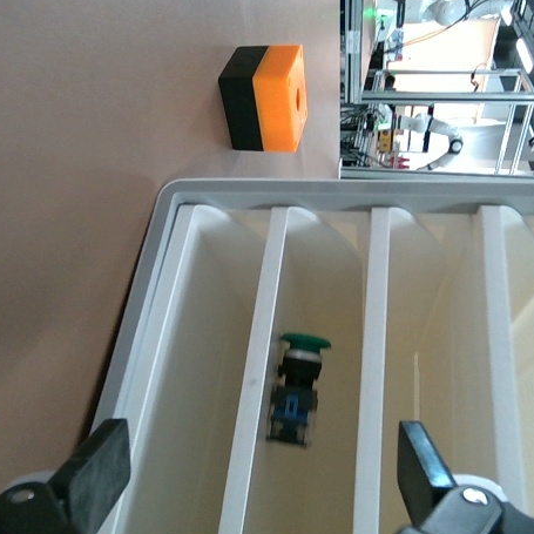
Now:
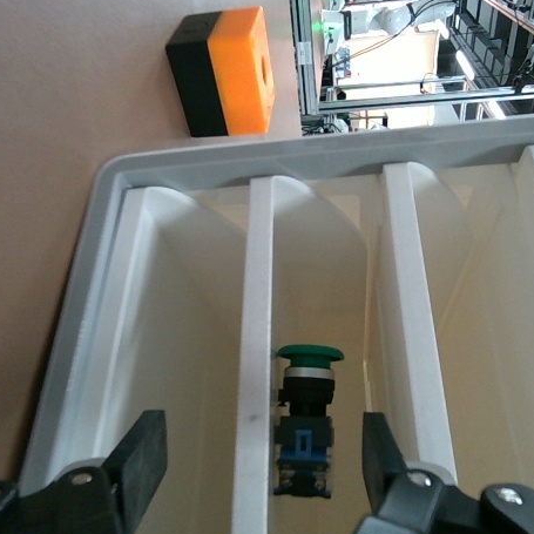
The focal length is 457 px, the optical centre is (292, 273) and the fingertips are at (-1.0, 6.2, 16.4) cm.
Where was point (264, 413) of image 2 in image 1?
[261, 380]
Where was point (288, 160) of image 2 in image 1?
[301, 196]
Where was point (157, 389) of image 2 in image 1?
[192, 354]
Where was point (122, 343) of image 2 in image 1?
[169, 319]
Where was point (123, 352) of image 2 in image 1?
[170, 326]
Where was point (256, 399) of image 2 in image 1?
[256, 371]
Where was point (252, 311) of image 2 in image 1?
[261, 308]
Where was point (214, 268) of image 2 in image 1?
[241, 266]
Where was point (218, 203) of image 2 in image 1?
[248, 219]
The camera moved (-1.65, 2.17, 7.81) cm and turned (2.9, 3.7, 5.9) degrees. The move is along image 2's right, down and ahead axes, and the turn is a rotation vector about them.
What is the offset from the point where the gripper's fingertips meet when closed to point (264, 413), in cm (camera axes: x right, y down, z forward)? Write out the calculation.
In image 1: (261, 380)
Lens distortion: small
Corrected for the turn = (261, 380) rotated by (-2.9, -3.7, -5.9) degrees = (243, 410)
Shift in x = 243 - 264 = -21 px
Pixels from centre = 243 - 292 = -49 px
Depth = (focal length * move right - pixels from centre * move ahead) / shift = (457 * (-1.65) - (-49) * 7.81) / (-21) = (-754.05 - (-382.69)) / (-21) = -371.36 / (-21) = 17.7 cm
Right of the camera = (x - centre x) * depth / focal length = (264 - 292) * 17.7 / 457 = -1.1 cm
Down from the camera = (y - centre y) * depth / focal length = (413 - 273) * 17.7 / 457 = 5.4 cm
Offset = (right, down, depth) - fingertips = (-1.1, 5.4, 17.7) - (-1.0, 6.2, 16.4) = (-0.1, -0.8, 1.3) cm
Between the fingers? maybe
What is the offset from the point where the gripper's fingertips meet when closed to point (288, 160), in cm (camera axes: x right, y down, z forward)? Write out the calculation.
In image 1: (301, 196)
Lens distortion: small
Corrected for the turn = (301, 196) rotated by (-2.9, -3.7, -5.9) degrees = (265, 220)
Shift in y = 220 - 160 = 60 px
Pixels from centre = 220 - 273 = -53 px
Depth = (focal length * move down - pixels from centre * move ahead) / shift = (457 * 2.17 - (-53) * 7.81) / 60 = (991.69 - (-413.93)) / 60 = 1405.62 / 60 = 23.4 cm
Right of the camera = (x - centre x) * depth / focal length = (288 - 292) * 23.4 / 457 = -0.2 cm
Down from the camera = (y - centre y) * depth / focal length = (160 - 273) * 23.4 / 457 = -5.8 cm
Offset = (right, down, depth) - fingertips = (-0.2, -5.8, 23.4) - (-1.0, 6.2, 16.4) = (0.8, -12.0, 7.0) cm
Between the fingers? no
